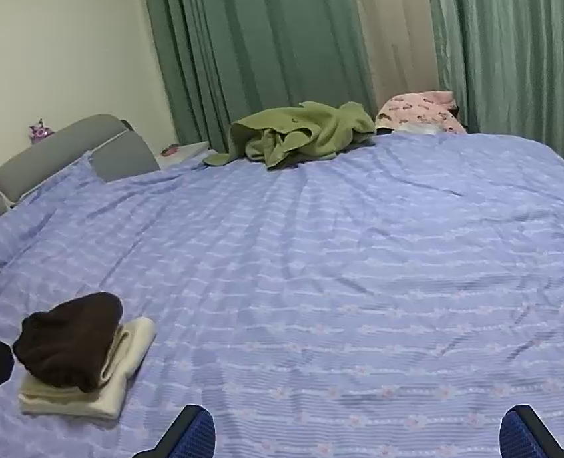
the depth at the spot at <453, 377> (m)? 0.550
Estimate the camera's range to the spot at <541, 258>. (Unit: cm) 75.9
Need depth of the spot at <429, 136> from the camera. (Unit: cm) 163.6
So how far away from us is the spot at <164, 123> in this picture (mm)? 2818
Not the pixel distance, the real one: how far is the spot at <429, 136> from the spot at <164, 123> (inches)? 75.4
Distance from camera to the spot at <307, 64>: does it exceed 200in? no
